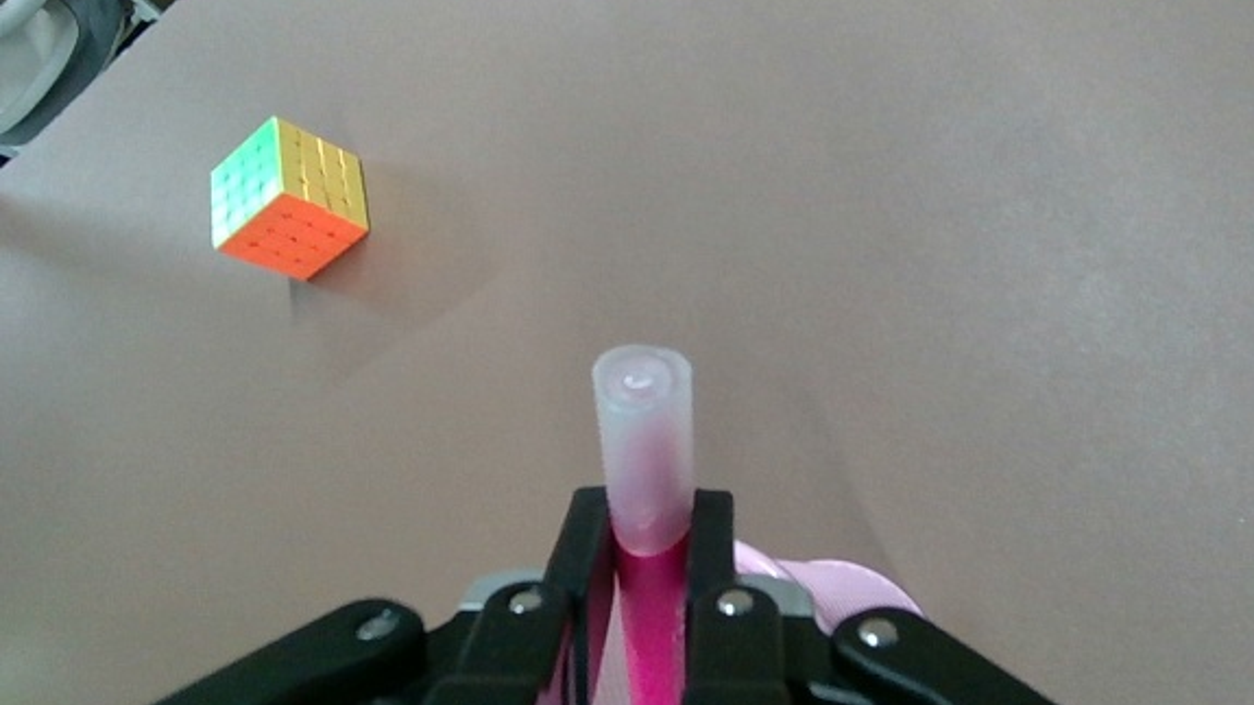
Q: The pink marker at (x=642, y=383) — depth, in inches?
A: 5.4 in.
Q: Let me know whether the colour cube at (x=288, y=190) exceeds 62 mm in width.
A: Yes.
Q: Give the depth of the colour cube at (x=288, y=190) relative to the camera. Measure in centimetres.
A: 45.5 cm.
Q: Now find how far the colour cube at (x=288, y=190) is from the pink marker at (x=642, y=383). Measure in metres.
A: 0.386 m.
